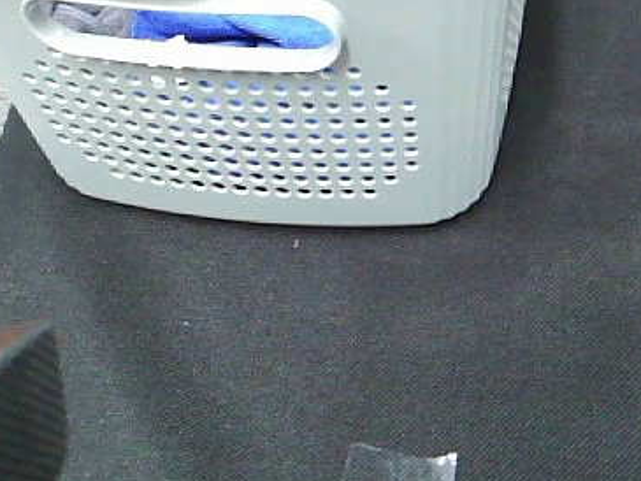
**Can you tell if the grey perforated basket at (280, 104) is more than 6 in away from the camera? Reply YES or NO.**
YES.

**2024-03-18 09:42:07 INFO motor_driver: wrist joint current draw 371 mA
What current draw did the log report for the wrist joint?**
The log reported a current draw of 371 mA.

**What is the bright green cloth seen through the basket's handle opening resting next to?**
The bright cloth is blue, not green, and it's next to a grey cloth.

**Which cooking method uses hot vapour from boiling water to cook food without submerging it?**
Steaming

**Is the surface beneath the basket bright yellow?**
No, it's dark grey or black.

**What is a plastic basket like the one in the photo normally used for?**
Holding or carrying laundry and household items

